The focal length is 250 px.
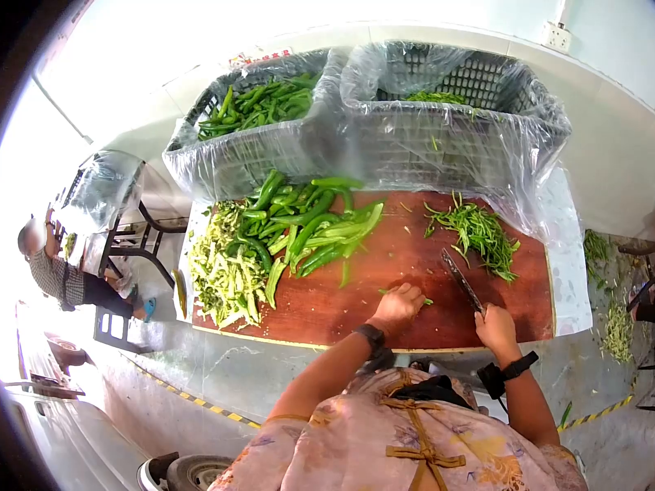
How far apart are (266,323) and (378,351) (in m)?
0.29

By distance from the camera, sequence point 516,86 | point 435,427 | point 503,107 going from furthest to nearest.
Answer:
point 503,107 → point 516,86 → point 435,427

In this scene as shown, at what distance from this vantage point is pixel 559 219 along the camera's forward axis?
1.615 feet

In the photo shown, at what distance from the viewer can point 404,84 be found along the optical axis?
24.54 inches

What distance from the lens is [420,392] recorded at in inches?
12.63

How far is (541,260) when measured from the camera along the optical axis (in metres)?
0.47

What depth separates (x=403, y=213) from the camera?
616 mm

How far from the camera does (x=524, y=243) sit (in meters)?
0.50

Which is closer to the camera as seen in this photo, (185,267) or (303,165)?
(303,165)

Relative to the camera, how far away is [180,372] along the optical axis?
1288 millimetres

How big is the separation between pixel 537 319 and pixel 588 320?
0.703ft

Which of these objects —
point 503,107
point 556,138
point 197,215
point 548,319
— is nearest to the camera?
point 556,138

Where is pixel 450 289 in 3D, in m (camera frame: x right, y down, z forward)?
(0.279, 0.101, 0.521)

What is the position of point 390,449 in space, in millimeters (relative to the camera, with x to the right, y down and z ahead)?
(51, 191, 173)

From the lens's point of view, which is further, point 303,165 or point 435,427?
point 303,165

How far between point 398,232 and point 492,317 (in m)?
0.30

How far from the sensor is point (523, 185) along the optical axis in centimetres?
40.2

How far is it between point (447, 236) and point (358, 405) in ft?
1.53

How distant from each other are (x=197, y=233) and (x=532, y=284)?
988 millimetres

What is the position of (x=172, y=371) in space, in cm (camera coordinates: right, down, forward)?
(-108.1, 80.1, 129.4)

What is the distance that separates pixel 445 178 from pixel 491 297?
0.32 metres

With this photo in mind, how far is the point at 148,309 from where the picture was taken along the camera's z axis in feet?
4.95

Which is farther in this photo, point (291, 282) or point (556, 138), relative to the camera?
point (291, 282)
